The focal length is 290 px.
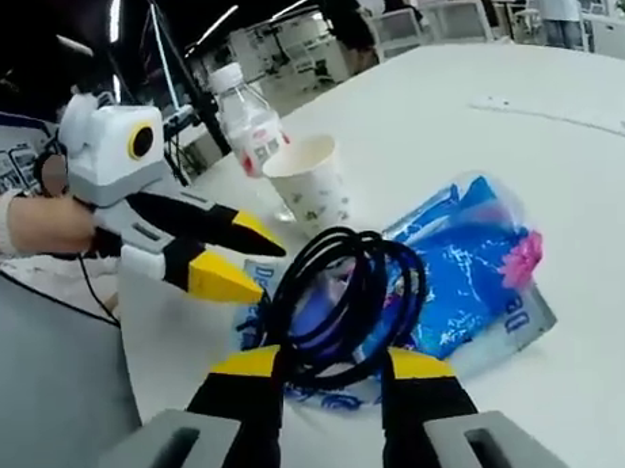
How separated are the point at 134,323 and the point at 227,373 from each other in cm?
28.8

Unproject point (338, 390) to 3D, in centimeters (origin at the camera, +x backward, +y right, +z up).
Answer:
(-15.2, 1.4, -9.3)

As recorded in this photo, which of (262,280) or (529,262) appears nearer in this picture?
(529,262)

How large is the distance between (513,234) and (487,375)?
0.277 ft

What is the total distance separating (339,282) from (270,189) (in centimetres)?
23.5

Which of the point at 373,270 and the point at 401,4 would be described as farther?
the point at 401,4

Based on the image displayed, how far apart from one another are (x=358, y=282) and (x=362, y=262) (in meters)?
0.013

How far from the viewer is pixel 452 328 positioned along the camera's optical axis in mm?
138

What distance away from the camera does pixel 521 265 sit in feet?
0.422

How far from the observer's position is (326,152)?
0.243m

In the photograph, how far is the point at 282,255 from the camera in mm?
219

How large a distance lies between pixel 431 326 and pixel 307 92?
4.581 m

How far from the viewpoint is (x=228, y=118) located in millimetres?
248

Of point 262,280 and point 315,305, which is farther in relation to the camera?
point 262,280

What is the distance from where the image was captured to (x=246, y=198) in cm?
40.2

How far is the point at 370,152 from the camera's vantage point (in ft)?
1.179

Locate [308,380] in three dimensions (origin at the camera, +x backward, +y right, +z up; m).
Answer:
(-0.148, -0.003, -0.083)

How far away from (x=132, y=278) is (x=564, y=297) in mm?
507

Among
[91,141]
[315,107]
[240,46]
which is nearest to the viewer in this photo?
[91,141]

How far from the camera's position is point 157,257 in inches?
5.02

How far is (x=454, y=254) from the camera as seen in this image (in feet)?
0.526

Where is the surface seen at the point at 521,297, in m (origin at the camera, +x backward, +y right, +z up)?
(-0.124, 0.113, -0.036)

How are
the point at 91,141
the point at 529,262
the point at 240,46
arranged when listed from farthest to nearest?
1. the point at 240,46
2. the point at 91,141
3. the point at 529,262
